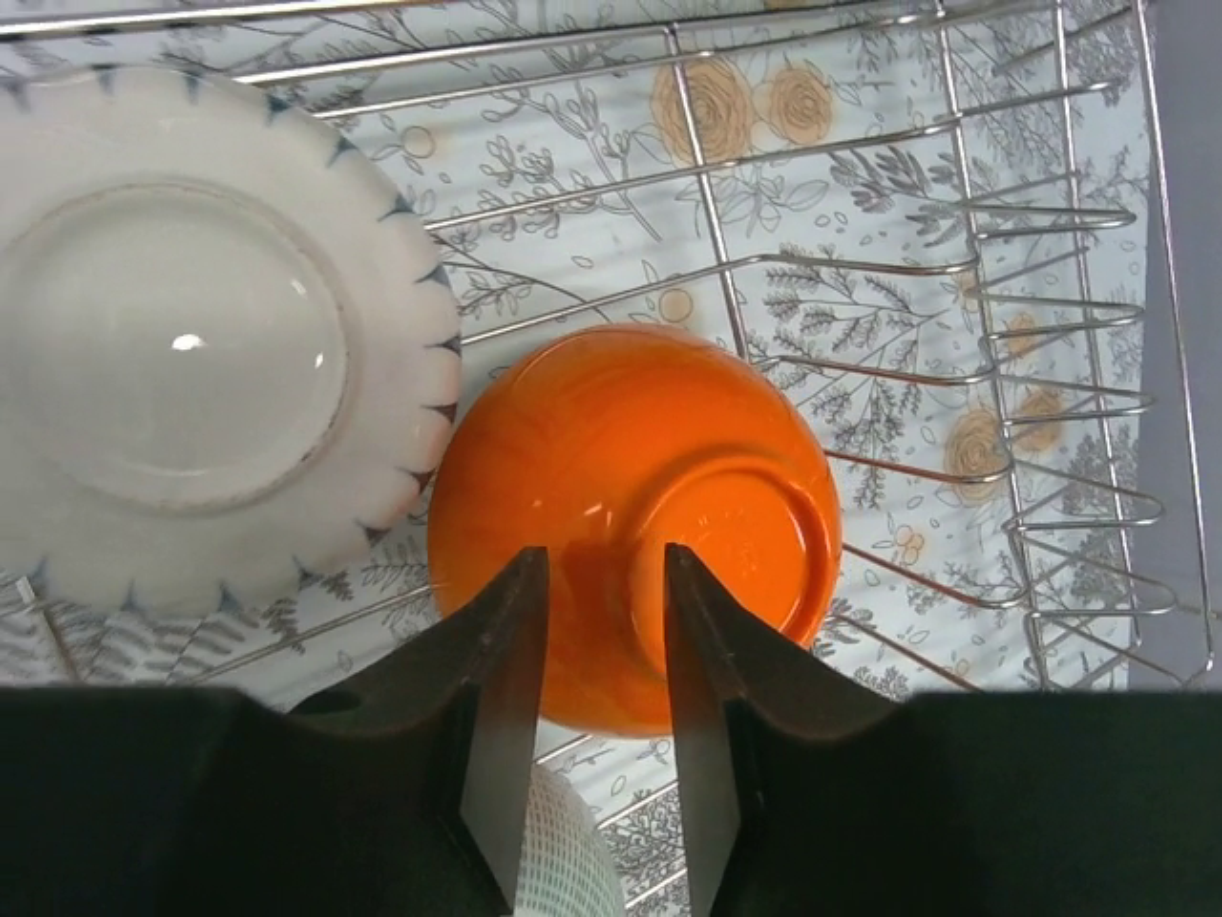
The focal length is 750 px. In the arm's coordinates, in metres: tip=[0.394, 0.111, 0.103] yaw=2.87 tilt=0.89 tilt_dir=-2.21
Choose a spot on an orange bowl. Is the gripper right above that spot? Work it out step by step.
Orange bowl: pixel (631, 440)
Going straight down, the gripper lands at: (598, 560)
Gap right in the picture ≈ 0.009 m
Gap up in the picture ≈ 0.024 m
Picture right, in the arm's axes = (cos(yaw), sin(yaw)) = (cos(2.87), sin(2.87)) = (-0.963, 0.268)
Picture up, in the arm's axes = (-sin(yaw), cos(yaw)) = (-0.268, -0.963)
Move = gap right × picture right + gap up × picture up = 0.009 × (-0.963, 0.268) + 0.024 × (-0.268, -0.963) = (-0.015, -0.021) m
New position = tip + move = (0.394, 0.111) + (-0.015, -0.021) = (0.379, 0.090) m
Length of the move = √((-0.015)² + (-0.021)²) = 0.026 m
Lined up (within 0.02 m)? 0.026 ≥ 0.02, so no
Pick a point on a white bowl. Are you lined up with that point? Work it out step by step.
White bowl: pixel (231, 314)
Going straight down, the gripper lands at: (598, 560)
Gap right in the picture ≈ -0.066 m
Gap up in the picture ≈ 0.046 m
Picture right, in the arm's axes = (cos(yaw), sin(yaw)) = (cos(2.87), sin(2.87)) = (-0.963, 0.268)
Picture up, in the arm's axes = (-sin(yaw), cos(yaw)) = (-0.268, -0.963)
Move = gap right × picture right + gap up × picture up = -0.066 × (-0.963, 0.268) + 0.046 × (-0.268, -0.963) = (0.051, -0.062) m
New position = tip + move = (0.394, 0.111) + (0.051, -0.062) = (0.445, 0.049) m
Length of the move = √(0.051² + (-0.062)²) = 0.080 m
Lined up (within 0.02 m)? 0.080 ≥ 0.02, so no
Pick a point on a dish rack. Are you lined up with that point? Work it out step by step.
Dish rack: pixel (1083, 543)
Going straight down, the gripper lands at: (598, 560)
Gap right in the picture ≈ 0.285 m
Gap up in the picture ≈ -0.030 m, ignoring height (the point only appears above the landing spot because of the viewpoint)
Picture right, in the arm's axes = (cos(yaw), sin(yaw)) = (cos(2.87), sin(2.87)) = (-0.963, 0.268)
Picture up, in the arm's axes = (-sin(yaw), cos(yaw)) = (-0.268, -0.963)
Move = gap right × picture right + gap up × picture up = 0.285 × (-0.963, 0.268) + (-0.030) × (-0.268, -0.963) = (-0.266, 0.105) m
New position = tip + move = (0.394, 0.111) + (-0.266, 0.105) = (0.128, 0.216) m
Length of the move = √((-0.266)² + 0.105²) = 0.286 m
Lined up (within 0.02 m)? 0.286 ≥ 0.02, so no
